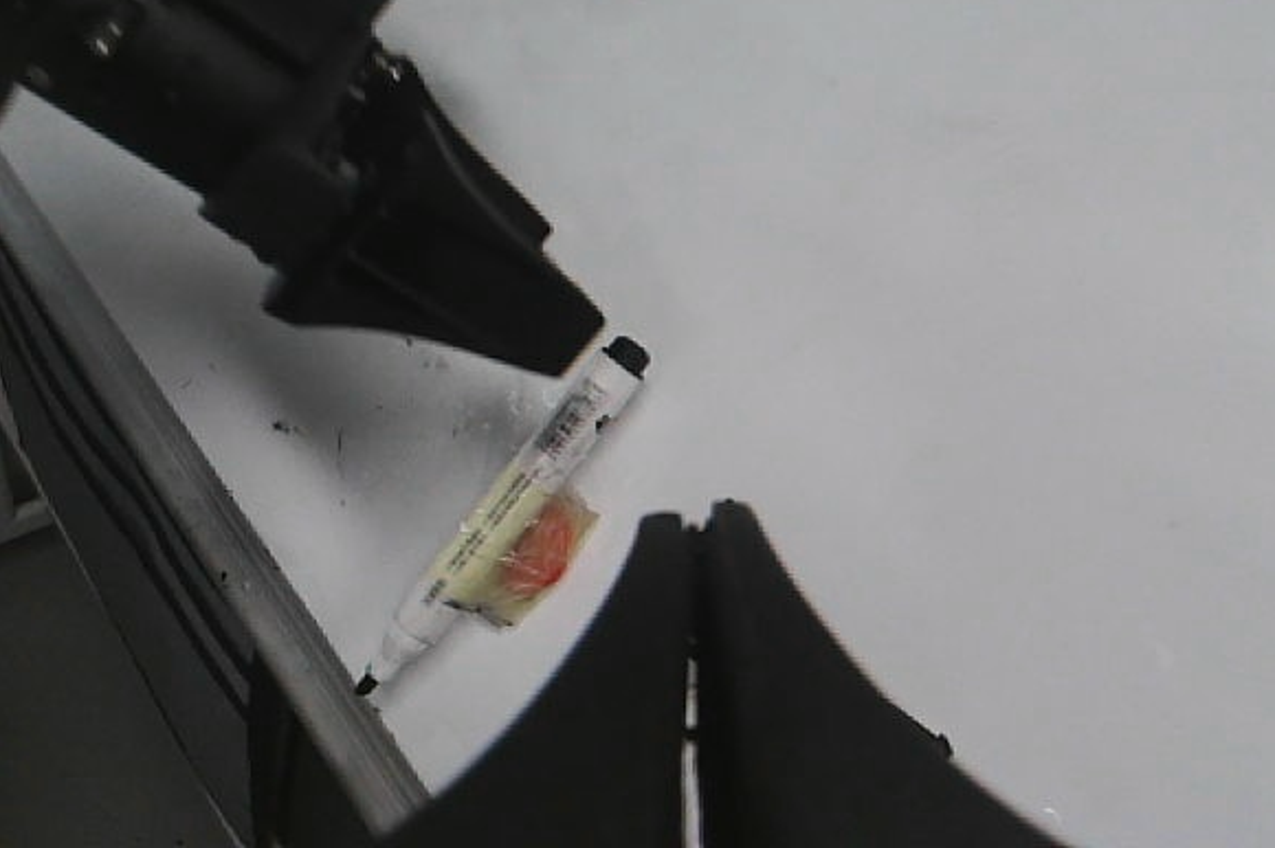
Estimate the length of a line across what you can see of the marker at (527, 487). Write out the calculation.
Physical span ≈ 13.6 cm
Edges: (374, 688), (636, 346)
Span in pixels = √((636 - 374)² + (688 - 346)²) = 431 px
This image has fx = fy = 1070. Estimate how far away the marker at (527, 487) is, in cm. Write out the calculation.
Depth = focal length × physical span / span in pixels = 1070 × 13.6 / 431 = 33.8 cm
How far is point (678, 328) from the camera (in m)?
0.352
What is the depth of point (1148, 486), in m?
0.288
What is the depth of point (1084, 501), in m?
0.293
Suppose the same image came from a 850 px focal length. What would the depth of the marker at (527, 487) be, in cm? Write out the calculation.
Depth = focal length × physical span / span in pixels = 850 × 13.6 / 431 = 26.8 cm
